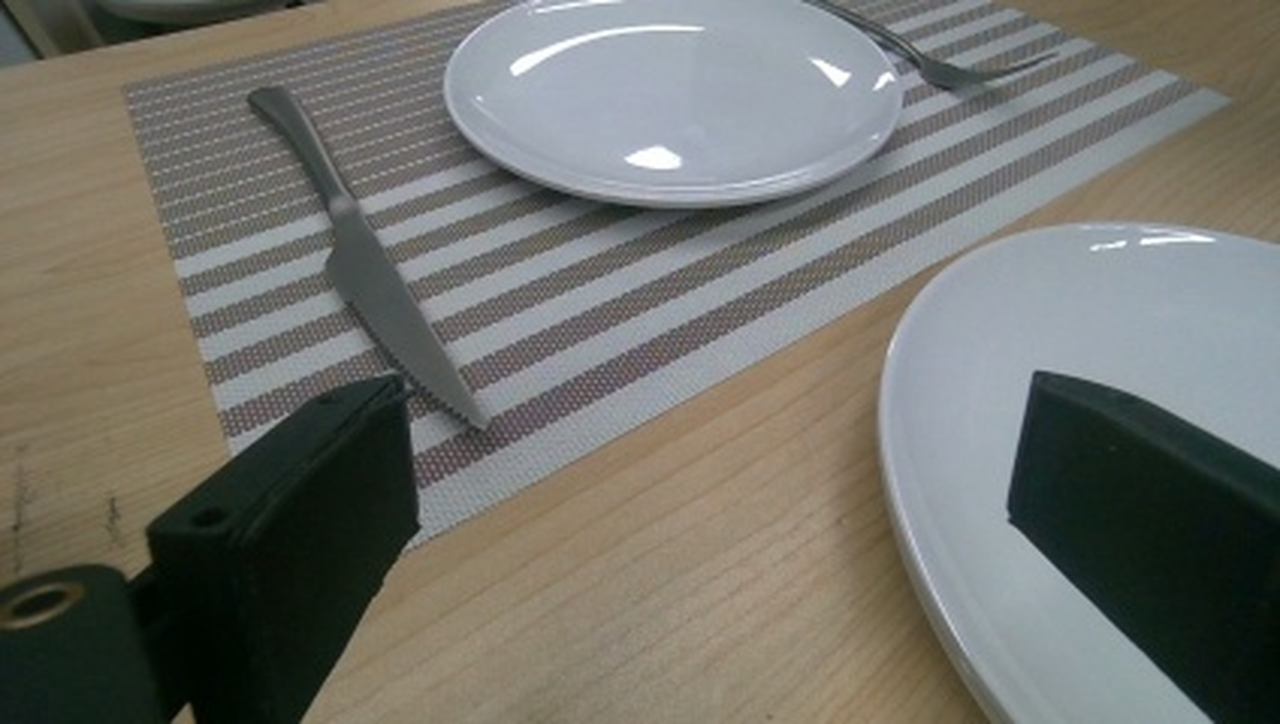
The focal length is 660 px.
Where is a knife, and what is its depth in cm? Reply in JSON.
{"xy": [360, 273], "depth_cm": 22.2}
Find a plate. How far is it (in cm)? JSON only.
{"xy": [641, 101], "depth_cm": 29.9}
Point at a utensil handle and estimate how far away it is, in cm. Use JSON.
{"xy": [273, 101], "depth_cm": 29.2}
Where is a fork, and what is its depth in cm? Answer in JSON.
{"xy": [949, 76], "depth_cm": 32.2}
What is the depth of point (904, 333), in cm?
18.1
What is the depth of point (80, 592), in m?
0.055
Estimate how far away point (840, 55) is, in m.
0.314
